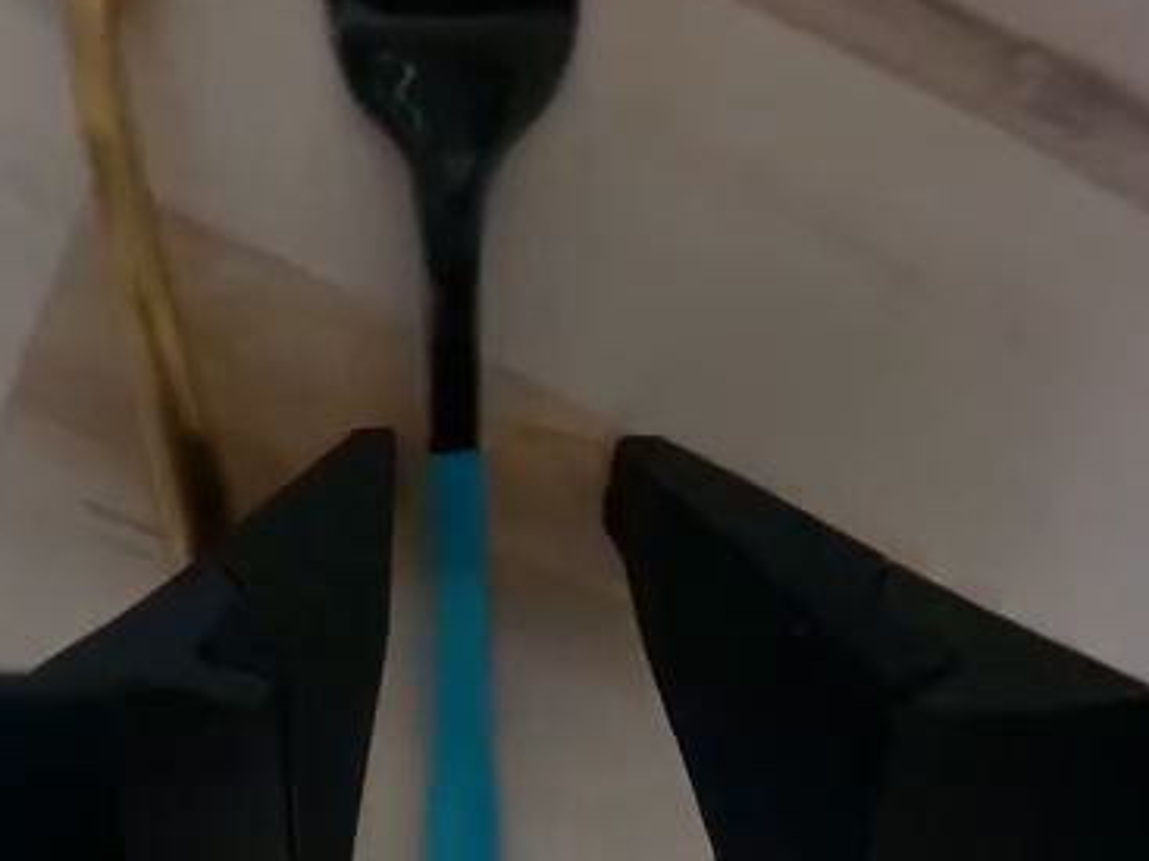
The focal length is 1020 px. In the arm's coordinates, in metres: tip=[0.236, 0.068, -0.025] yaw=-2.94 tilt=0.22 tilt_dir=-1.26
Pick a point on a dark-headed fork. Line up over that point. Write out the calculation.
Dark-headed fork: pixel (446, 17)
Spot straight below the gripper: (525, 483)
Offset right in the picture ~ -0.009 m
Offset up in the picture ~ 0.048 m
Picture right, in the arm's axes = (cos(yaw), sin(yaw)) = (cos(-2.94), sin(-2.94)) = (-0.980, -0.200)
Picture up, in the arm's axes = (-sin(yaw), cos(yaw)) = (0.200, -0.980)
Move = offset right * picture right + offset up * picture up = -0.009 * (-0.980, -0.200) + 0.048 * (0.200, -0.980) = (0.018, -0.045) m
New position = tip + move = (0.236, 0.068) + (0.018, -0.045) = (0.254, 0.023) m
Length of the move = sqrt(0.018**2 + (-0.045)**2) = 0.048 m
Already lined up (within 0.02 m)? 0.048 >= 0.02, so no
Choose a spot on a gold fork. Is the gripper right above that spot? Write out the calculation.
Gold fork: pixel (98, 17)
Spot straight below the gripper: (525, 483)
Offset right in the picture ~ -0.042 m
Offset up in the picture ~ 0.048 m
Picture right, in the arm's axes = (cos(yaw), sin(yaw)) = (cos(-2.94), sin(-2.94)) = (-0.980, -0.200)
Picture up, in the arm's axes = (-sin(yaw), cos(yaw)) = (0.200, -0.980)
Move = offset right * picture right + offset up * picture up = -0.042 * (-0.980, -0.200) + 0.048 * (0.200, -0.980) = (0.051, -0.039) m
New position = tip + move = (0.236, 0.068) + (0.051, -0.039) = (0.287, 0.029) m
Length of the move = sqrt(0.051**2 + (-0.039)**2) = 0.064 m
Lined up (within 0.02 m)? 0.064 >= 0.02, so no
